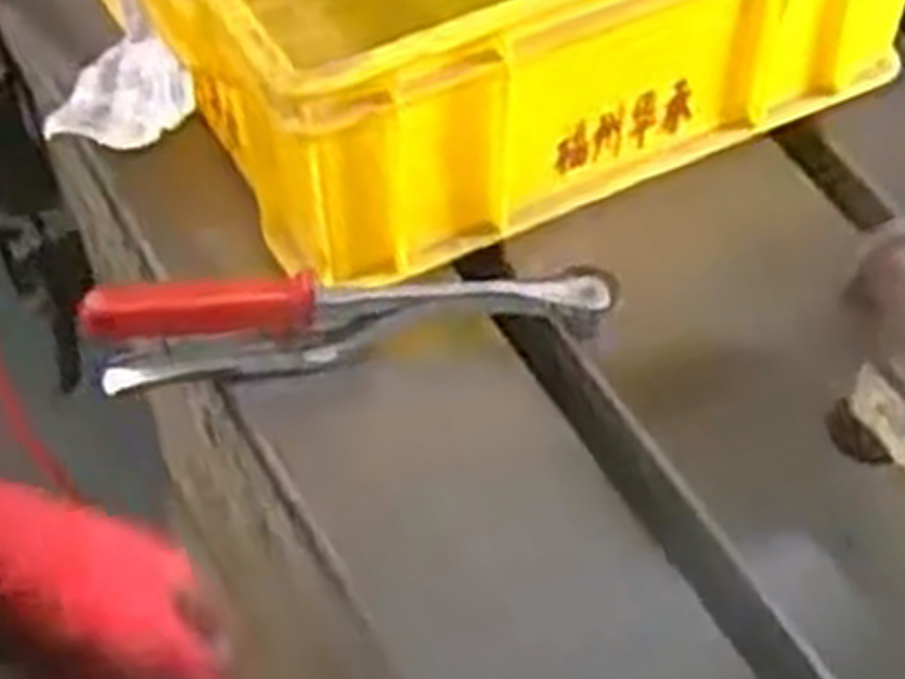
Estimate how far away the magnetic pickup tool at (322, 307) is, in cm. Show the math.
Opposite edges: (77, 321), (615, 283)
Actual size across the view ≈ 22.0 cm
Size in pixels = √((615 - 77)² + (321 - 283)²) = 539 px
Focal length ≈ 1630 px
Depth = focal length × actual size / size in pixels = 1630 × 22.0 / 539 = 66.5 cm
